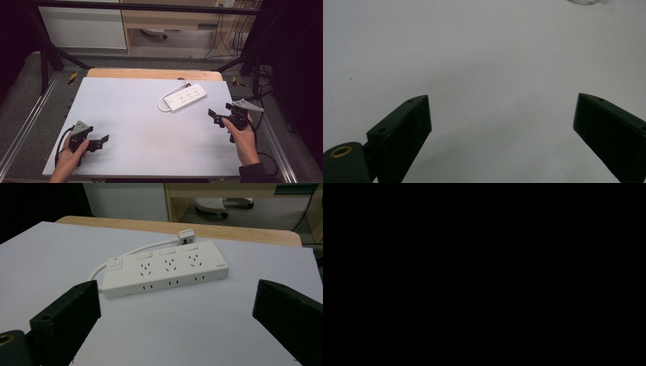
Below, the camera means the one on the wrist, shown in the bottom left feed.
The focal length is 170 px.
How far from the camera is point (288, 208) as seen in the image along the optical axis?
1.673 m

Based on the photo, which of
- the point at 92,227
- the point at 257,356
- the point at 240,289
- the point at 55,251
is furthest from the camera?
the point at 92,227

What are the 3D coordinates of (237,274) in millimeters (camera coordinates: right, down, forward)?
(132, 0, 286)

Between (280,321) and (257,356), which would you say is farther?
(257,356)

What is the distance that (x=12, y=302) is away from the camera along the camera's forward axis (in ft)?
1.042

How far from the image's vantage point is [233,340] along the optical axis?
0.207 m

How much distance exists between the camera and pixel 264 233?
39.5 centimetres

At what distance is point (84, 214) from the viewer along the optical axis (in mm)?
1494

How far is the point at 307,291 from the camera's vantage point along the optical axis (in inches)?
9.52

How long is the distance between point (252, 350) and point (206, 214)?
1855 mm

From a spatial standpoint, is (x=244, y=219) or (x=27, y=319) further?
(x=244, y=219)

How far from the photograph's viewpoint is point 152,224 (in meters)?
0.516

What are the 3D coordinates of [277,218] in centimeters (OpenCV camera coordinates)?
(111.2, -53.3, 156.9)

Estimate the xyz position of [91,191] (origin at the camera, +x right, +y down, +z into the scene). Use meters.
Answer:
(-0.710, -0.845, 1.684)

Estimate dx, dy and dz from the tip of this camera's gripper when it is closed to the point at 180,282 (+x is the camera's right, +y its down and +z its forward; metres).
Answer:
(0.024, 0.007, 0.166)

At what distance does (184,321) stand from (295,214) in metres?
1.935

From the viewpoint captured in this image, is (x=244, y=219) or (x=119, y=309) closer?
(x=119, y=309)

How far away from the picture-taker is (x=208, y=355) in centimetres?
19.8

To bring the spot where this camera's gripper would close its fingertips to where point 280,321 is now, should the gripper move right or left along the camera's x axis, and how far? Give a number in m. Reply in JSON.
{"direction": "right", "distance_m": 0.047}

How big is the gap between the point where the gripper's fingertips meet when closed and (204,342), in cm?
13.5

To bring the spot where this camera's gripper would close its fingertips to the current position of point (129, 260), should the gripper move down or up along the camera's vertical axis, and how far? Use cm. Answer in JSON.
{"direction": "up", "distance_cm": 3.3}

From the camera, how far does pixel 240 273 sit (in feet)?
0.940

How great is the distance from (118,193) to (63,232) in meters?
1.259

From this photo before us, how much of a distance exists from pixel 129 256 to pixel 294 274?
28.7cm

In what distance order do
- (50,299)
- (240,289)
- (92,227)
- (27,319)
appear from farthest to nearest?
(92,227), (50,299), (27,319), (240,289)

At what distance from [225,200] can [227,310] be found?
81.23 inches

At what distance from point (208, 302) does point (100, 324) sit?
16.8cm
